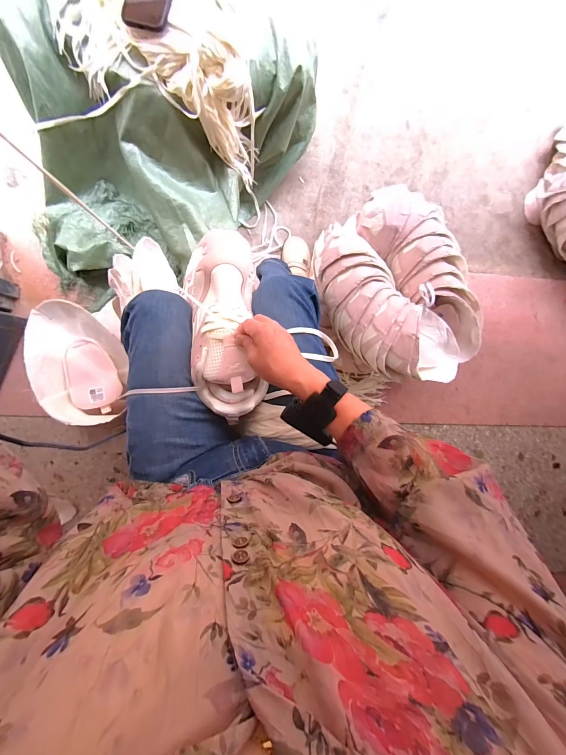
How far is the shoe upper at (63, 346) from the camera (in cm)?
51.3
